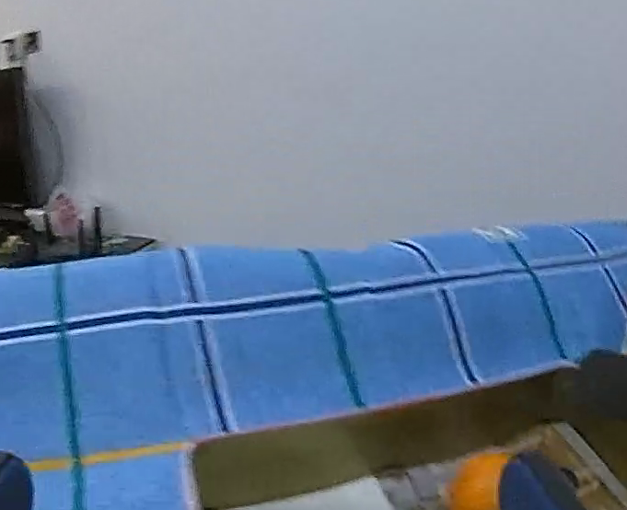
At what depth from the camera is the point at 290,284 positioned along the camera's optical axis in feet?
1.12

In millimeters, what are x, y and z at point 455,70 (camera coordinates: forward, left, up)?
(1190, -321, 414)

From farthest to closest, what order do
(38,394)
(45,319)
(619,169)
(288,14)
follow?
(288,14), (619,169), (45,319), (38,394)

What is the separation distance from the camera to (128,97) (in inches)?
58.90

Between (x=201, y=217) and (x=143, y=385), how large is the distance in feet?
4.18

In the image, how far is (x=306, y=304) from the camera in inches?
13.18

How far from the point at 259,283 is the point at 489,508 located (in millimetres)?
192

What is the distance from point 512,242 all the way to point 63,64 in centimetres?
156.4

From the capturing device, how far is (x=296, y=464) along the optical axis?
0.747 feet

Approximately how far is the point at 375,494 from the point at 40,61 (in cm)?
175.4

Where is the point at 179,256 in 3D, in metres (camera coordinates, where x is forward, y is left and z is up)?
(0.343, 0.083, 0.000)

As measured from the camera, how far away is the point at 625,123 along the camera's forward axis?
1.08 meters

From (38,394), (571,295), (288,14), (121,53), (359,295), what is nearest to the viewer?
(38,394)

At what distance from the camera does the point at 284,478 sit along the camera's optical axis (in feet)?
0.75

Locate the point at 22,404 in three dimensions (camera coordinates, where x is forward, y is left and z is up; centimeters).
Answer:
(26.5, 15.5, -7.9)

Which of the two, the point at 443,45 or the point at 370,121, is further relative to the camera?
the point at 370,121

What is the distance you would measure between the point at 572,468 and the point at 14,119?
5.553 feet

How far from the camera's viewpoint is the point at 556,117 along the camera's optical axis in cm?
114.0

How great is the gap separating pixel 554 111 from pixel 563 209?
0.720 ft

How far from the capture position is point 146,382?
0.29m

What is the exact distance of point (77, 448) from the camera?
256 millimetres

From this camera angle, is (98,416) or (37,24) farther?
(37,24)

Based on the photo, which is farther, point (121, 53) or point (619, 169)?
point (121, 53)
